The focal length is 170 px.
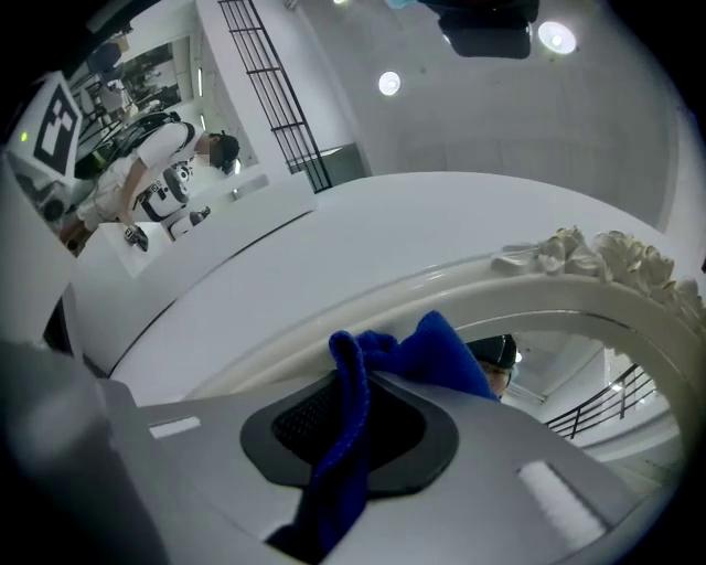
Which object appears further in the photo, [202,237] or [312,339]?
[202,237]

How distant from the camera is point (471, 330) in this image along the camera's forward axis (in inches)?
4.33

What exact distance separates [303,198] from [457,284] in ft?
3.540

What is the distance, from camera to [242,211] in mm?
782

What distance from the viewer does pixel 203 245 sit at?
2.295 feet

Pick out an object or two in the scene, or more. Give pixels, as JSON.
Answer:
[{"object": "cloth", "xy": [356, 443]}, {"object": "glass", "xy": [578, 382]}]

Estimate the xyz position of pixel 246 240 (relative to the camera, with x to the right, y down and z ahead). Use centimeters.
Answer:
(-59.7, -26.1, 83.2)

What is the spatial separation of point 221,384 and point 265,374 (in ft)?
0.163

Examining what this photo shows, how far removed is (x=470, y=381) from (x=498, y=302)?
6.5cm

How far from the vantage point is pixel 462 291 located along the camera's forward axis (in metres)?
0.108

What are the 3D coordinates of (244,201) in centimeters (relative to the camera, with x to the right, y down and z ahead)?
(-60.0, -47.2, 77.4)

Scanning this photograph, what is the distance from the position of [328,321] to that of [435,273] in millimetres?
95

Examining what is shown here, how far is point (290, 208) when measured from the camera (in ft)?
3.045

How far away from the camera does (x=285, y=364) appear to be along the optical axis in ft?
0.353

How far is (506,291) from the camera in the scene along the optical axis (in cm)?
9.8

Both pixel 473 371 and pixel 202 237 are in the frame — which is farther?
pixel 202 237

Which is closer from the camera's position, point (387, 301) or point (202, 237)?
point (387, 301)

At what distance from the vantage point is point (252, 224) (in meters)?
0.830
